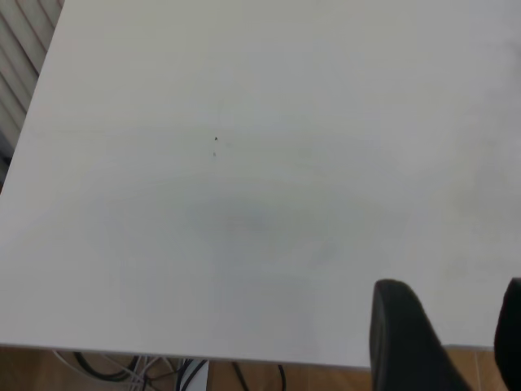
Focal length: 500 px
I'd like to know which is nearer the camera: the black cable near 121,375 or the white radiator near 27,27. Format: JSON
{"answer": "white radiator"}
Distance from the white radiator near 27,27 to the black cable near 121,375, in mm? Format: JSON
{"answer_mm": 792}
